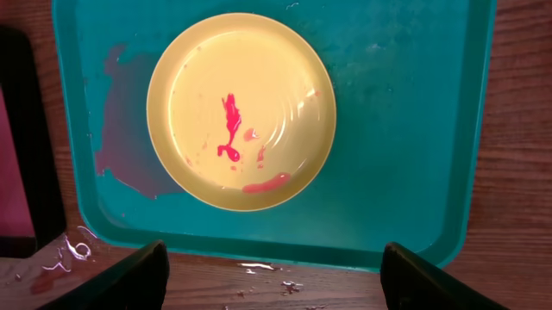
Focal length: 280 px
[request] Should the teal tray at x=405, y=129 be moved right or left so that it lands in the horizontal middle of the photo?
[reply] left
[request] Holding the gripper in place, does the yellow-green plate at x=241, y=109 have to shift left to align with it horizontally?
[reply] no
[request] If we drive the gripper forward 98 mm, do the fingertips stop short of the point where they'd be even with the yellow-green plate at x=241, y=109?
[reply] yes
